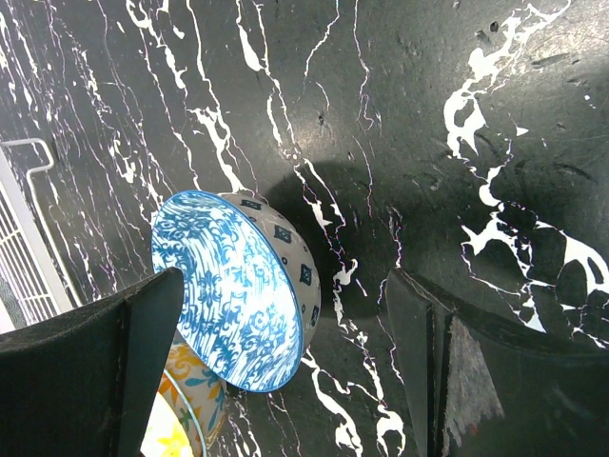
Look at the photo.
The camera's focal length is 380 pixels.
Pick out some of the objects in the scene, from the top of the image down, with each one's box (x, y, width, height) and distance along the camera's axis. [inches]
blue patterned bowl: [151, 190, 153, 202]; 10.0 in
yellow floral bowl: [159, 332, 67, 125]; 11.3 in

